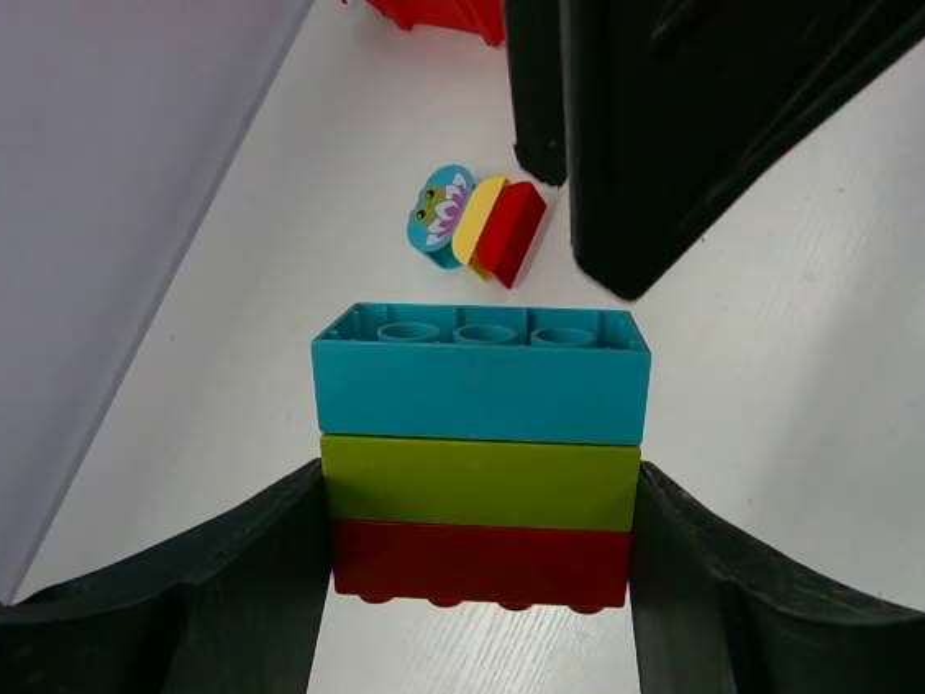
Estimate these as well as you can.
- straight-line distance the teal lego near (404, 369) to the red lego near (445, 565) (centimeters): 4.3
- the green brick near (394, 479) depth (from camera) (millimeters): 128
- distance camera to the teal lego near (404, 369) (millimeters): 119
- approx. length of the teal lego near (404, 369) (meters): 0.062
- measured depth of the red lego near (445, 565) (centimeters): 13.4
